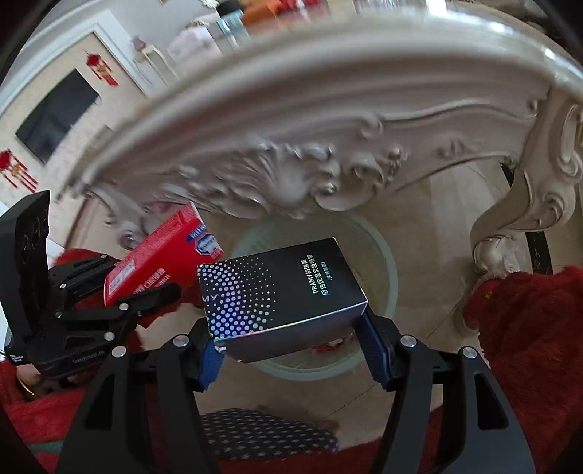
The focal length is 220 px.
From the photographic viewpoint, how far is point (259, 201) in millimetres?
252

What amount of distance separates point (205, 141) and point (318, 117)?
0.333ft

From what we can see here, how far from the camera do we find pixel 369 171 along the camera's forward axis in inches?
7.82

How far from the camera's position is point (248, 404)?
429 millimetres

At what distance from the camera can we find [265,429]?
25.1 centimetres

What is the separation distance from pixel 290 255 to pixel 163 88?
0.154 meters

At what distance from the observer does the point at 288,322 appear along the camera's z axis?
0.286 ft

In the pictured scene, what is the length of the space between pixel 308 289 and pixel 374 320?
0.112ft

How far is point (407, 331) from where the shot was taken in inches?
15.78

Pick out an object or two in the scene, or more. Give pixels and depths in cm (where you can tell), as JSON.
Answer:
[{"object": "star-patterned dark slipper", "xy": [262, 434]}, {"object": "curved leg", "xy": [510, 225]}, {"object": "red box", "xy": [164, 255], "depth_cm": 13.4}, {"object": "wall TV", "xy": [58, 116]}]

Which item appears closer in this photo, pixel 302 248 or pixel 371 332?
pixel 371 332

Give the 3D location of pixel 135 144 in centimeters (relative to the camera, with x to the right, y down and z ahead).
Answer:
(-13.8, -8.2, 14.3)

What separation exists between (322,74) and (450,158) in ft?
0.523

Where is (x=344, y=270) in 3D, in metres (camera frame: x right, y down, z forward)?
(0.024, 0.015, 0.107)

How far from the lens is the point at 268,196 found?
0.793 feet

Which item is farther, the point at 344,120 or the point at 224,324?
the point at 344,120

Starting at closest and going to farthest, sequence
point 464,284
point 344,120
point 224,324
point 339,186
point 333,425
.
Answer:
point 224,324, point 344,120, point 339,186, point 333,425, point 464,284

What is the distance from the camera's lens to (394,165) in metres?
0.190
